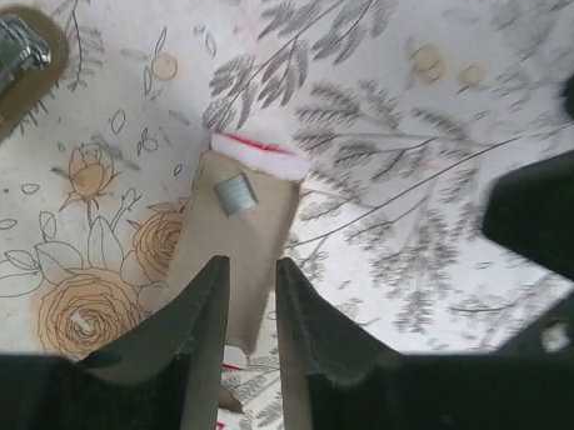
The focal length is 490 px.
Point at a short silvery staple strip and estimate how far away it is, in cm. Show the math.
Location: (234, 193)
Edges: (219, 203), (251, 187)
Apparent size = sqrt((251 - 219)^2 + (203 - 187)^2) = 36 px
True size ≈ 1.3 cm
Distance from the camera = focal length * true size / apparent size = 490 * 1.3 / 36 = 17.7 cm
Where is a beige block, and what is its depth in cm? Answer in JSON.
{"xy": [231, 238], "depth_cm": 18.0}
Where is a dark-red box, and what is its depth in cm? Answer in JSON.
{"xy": [236, 359], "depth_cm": 18.3}
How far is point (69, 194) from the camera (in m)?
0.18
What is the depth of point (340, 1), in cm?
18.2
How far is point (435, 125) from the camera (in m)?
0.19
